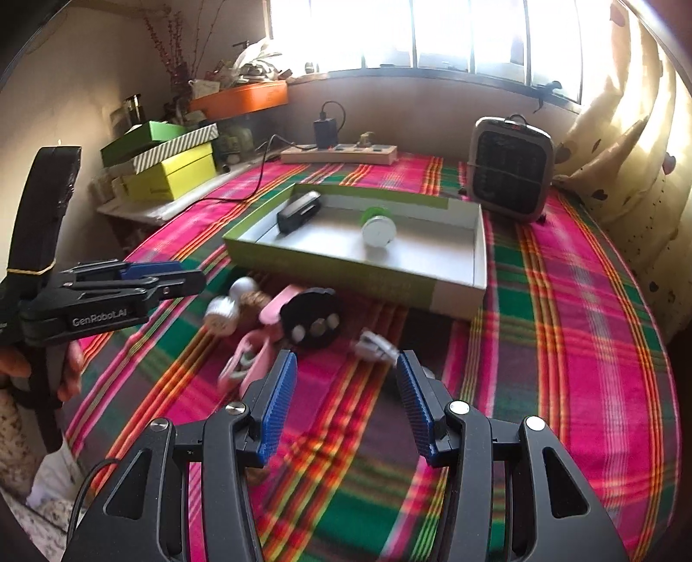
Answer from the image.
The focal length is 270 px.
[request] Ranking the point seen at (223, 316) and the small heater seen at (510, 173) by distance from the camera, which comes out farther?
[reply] The small heater.
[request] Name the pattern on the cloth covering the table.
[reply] Multicoloured plaid
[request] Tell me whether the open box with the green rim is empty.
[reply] No, there are items inside it.
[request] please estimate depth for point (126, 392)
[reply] 159 millimeters.
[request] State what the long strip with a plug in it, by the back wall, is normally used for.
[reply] Supplying power to electrical devices
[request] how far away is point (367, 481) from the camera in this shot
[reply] 118 millimeters.
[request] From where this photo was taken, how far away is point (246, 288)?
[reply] 208 millimeters.
